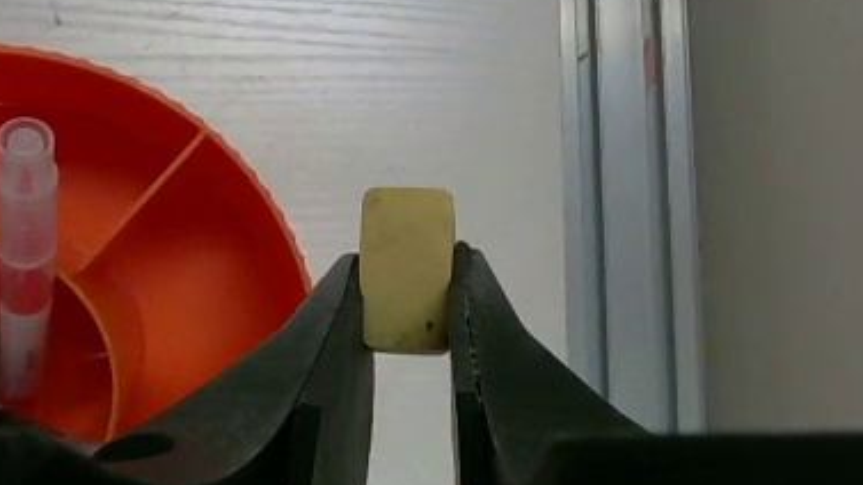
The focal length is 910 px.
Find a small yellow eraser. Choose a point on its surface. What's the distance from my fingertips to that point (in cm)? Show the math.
Where the fingertips would meet: at (414, 272), depth ≈ 14.9 cm
Small yellow eraser: at (408, 223), depth ≈ 13.1 cm
Ahead = object depth − fingertip depth = 13.1 − 14.9 = -1.8 cm
Right of the fingertips ≈ 0.0 cm
Down from the fingertips ≈ -0.9 cm
Distance = √(ahead² + right² + down²) = √((-1.8)² + 0.0² + (-0.9)²) = 2.0 cm
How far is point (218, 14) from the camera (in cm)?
30.8
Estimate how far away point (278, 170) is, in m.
0.309
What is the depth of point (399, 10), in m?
0.327
